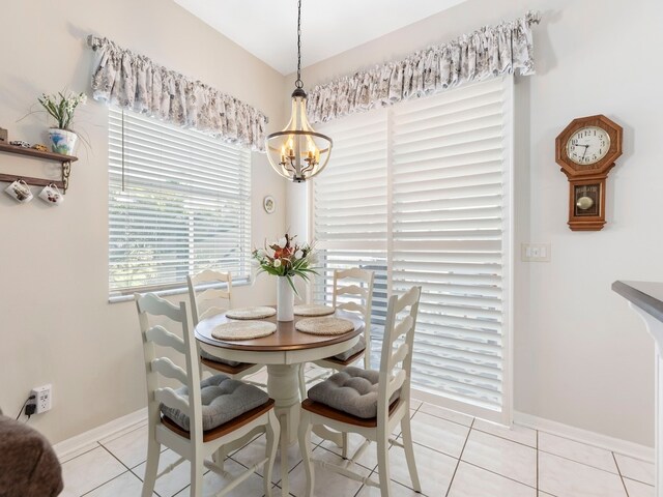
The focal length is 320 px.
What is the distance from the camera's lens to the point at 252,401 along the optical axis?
144cm

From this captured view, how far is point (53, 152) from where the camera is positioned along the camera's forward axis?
174 centimetres

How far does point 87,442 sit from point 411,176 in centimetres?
282

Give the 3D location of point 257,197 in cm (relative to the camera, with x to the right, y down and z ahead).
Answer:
(-72, -50, 310)

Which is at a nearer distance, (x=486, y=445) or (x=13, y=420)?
(x=13, y=420)

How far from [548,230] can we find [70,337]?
9.94 feet

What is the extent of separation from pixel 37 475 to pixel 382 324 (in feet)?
7.69

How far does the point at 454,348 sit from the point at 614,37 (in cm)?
218

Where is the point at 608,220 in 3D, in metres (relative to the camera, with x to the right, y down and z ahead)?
(1.66, -0.17, 1.91)

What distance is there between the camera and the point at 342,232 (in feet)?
9.83

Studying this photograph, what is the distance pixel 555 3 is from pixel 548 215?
1351 millimetres

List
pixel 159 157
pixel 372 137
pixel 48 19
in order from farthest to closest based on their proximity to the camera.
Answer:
1. pixel 372 137
2. pixel 159 157
3. pixel 48 19

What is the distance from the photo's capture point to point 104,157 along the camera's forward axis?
202 centimetres

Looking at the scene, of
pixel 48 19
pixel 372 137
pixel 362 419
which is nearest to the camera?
pixel 362 419

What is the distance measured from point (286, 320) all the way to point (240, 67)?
238 centimetres

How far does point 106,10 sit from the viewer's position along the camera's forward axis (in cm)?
200

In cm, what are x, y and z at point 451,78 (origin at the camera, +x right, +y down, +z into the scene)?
(86, -122, 229)

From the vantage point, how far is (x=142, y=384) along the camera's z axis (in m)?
2.25

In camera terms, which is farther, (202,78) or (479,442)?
(202,78)

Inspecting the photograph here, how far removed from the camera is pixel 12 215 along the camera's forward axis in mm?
1660

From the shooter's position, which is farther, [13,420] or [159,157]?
[159,157]

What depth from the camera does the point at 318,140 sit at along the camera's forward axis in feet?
9.36

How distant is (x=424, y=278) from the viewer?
8.23ft
